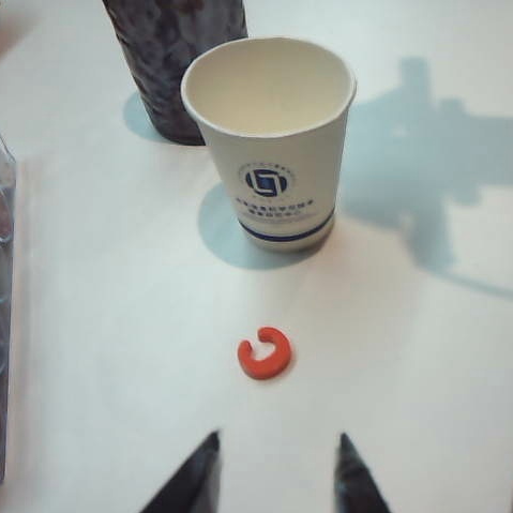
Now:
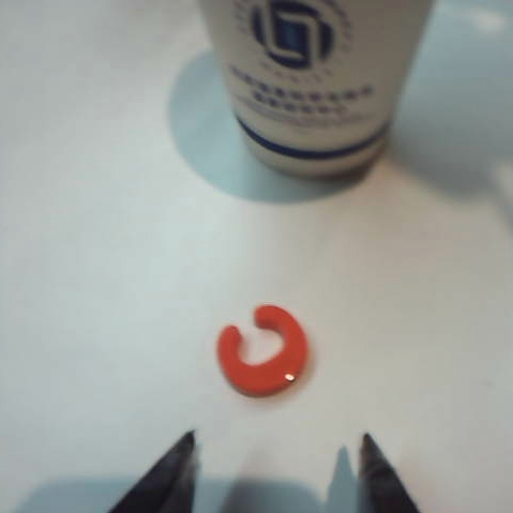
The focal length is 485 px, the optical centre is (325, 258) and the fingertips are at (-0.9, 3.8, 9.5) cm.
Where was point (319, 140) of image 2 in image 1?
[288, 230]
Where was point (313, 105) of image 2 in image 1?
[281, 212]
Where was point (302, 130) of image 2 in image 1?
[277, 225]
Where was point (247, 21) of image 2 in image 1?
[244, 178]
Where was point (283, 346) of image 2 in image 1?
[276, 349]
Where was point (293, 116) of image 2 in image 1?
[271, 219]
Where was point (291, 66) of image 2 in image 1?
[268, 196]
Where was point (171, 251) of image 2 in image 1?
[206, 303]
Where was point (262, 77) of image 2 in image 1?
[253, 202]
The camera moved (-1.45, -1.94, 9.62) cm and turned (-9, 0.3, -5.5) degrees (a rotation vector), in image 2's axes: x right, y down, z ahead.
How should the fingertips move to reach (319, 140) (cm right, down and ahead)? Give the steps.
Same point in image 1: (288, 230)
Lens distortion: small
With the camera's turn undone = (288, 230) rotated by (9, -0.3, 5.5) degrees = (291, 149)
Parallax in x = 291 - 319 = -28 px
Pixels from centre = 291 - 325 = -34 px
Depth = (focal length · move right - pixels from centre · move ahead) / parallax = (485 · (-1.45) - (-34) · 9.62) / (-28) = (-703.25 - (-327.08)) / (-28) = -376.17 / (-28) = 13.4 cm
Right of the camera = (x - centre x) · depth / focal length = (319 - 325) · 13.4 / 485 = -0.2 cm
Down from the camera = (y - centre y) · depth / focal length = (140 - 258) · 13.4 / 485 = -3.3 cm
Offset = (right, down, depth) - fingertips = (-0.2, -3.3, 13.4) - (-0.9, 3.8, 9.5) = (0.7, -7.1, 3.9) cm
Between the fingers? no
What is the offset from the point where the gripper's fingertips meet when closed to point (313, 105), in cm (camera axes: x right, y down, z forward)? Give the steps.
Same point in image 1: (281, 212)
Lens distortion: small
With the camera's turn undone = (281, 212) rotated by (9, -0.3, 5.5) degrees = (286, 129)
Parallax in x = 286 - 313 = -27 px
Pixels from centre = 286 - 325 = -39 px
Depth = (focal length · move right - pixels from centre · move ahead) / parallax = (485 · (-1.45) - (-39) · 9.62) / (-27) = (-703.25 - (-375.18)) / (-27) = -328.07 / (-27) = 12.2 cm
Right of the camera = (x - centre x) · depth / focal length = (313 - 325) · 12.2 / 485 = -0.3 cm
Down from the camera = (y - centre y) · depth / focal length = (105 - 258) · 12.2 / 485 = -3.8 cm
Offset = (right, down, depth) - fingertips = (-0.3, -3.8, 12.2) - (-0.9, 3.8, 9.5) = (0.6, -7.6, 2.7) cm
Between the fingers? no
